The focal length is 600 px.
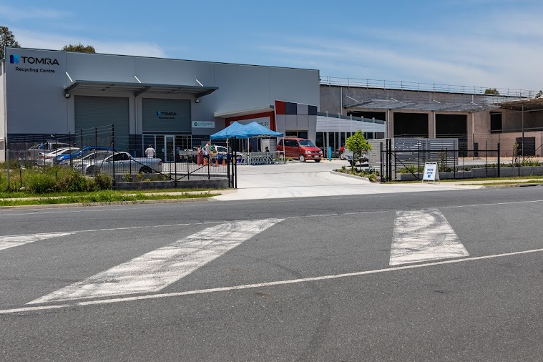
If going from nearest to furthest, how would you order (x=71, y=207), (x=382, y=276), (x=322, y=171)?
(x=382, y=276) < (x=71, y=207) < (x=322, y=171)

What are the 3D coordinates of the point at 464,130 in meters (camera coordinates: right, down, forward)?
(22.85, -5.99, 72.33)

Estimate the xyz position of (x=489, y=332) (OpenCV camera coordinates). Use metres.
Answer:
(1.98, 1.38, 5.59)

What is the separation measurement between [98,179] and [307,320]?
18.1m

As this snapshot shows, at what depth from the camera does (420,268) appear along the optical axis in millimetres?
8285

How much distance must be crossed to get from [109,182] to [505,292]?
58.8 ft

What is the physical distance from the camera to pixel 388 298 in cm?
666

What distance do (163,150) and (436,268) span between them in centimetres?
2524

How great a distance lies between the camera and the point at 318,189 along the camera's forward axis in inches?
1008

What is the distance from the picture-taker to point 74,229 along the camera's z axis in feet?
39.7

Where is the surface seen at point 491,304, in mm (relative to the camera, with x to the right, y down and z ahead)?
(2330, 1311, 6517)

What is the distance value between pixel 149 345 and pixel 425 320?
2657 mm

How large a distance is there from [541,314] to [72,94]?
46.3 meters

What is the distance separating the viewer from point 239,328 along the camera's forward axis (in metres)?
5.56

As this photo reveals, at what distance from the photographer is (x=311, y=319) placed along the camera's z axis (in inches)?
231

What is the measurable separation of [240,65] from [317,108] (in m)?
8.82

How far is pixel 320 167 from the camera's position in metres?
40.8

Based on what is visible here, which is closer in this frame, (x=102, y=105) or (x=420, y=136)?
(x=102, y=105)

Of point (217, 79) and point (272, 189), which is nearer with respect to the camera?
point (272, 189)

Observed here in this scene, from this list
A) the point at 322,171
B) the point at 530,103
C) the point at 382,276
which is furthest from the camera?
the point at 530,103

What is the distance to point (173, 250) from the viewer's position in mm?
9449

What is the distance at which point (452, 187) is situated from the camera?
27423 mm

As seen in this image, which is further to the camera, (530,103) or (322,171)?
(530,103)
